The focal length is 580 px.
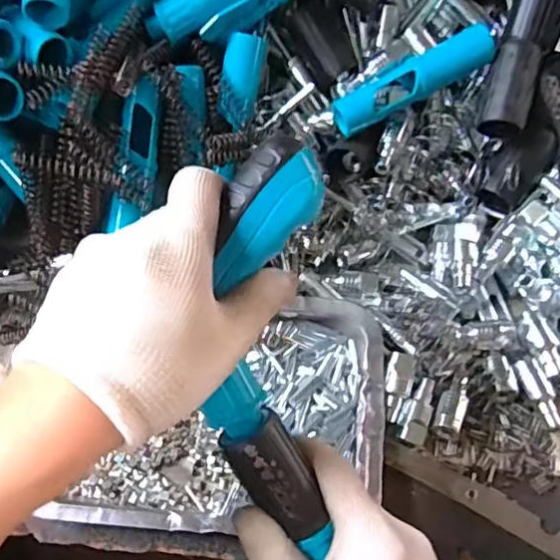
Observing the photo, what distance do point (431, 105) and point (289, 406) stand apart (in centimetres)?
27.0

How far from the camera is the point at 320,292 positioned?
47.2cm

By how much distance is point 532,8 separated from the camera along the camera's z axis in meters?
0.468

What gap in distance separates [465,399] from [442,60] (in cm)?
25.1

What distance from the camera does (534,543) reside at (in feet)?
1.317

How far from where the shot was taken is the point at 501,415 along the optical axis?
0.447 metres

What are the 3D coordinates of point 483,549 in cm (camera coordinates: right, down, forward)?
(13.9, 18.7, 40.0)

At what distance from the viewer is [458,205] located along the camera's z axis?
504mm

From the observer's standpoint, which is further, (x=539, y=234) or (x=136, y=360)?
(x=539, y=234)

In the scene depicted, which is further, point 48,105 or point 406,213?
point 406,213

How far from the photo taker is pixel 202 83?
0.448 m

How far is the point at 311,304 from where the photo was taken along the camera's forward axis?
45.1 cm

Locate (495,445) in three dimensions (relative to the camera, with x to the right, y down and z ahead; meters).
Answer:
(0.156, 0.123, 0.434)

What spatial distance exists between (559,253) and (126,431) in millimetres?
385

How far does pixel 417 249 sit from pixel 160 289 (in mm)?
314

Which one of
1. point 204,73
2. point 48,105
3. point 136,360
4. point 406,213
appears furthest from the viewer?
point 406,213

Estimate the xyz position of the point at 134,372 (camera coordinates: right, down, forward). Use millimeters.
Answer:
(-57, 36, 216)

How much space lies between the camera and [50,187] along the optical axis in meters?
0.407

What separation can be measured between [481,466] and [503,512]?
0.109ft

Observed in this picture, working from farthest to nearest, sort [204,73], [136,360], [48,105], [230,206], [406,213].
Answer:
[406,213] → [204,73] → [48,105] → [230,206] → [136,360]

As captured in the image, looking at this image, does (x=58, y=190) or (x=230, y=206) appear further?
(x=58, y=190)

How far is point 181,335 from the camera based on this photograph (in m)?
0.228

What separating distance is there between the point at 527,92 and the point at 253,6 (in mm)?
211
